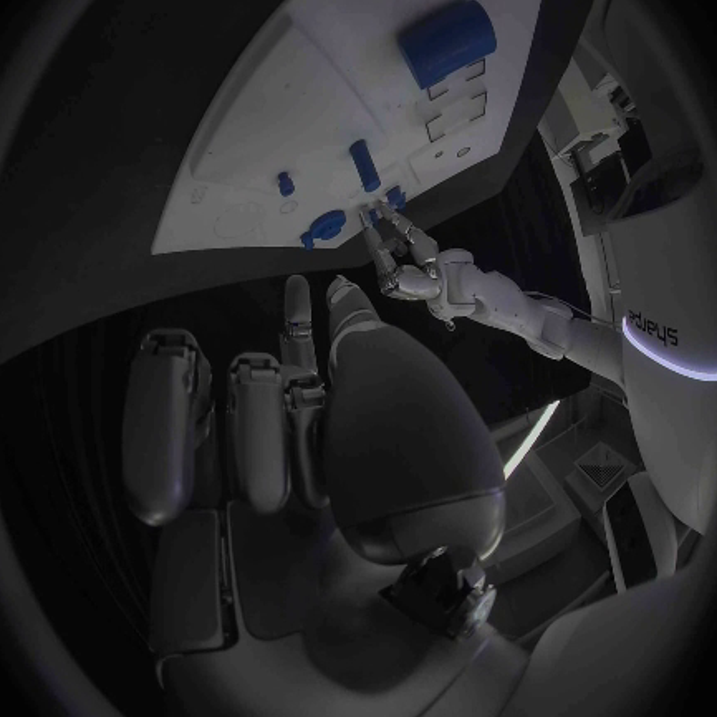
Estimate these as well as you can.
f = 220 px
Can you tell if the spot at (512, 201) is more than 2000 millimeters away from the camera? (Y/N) N
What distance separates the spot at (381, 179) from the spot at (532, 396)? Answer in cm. It's about 165.3 centimeters.
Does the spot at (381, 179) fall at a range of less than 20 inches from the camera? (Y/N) Y
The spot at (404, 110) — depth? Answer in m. Around 0.156 meters.
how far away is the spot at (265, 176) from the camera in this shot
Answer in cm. It's 15.0 centimeters away.
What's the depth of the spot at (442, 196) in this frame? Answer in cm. The camera is 44.2 centimeters from the spot at (442, 196).
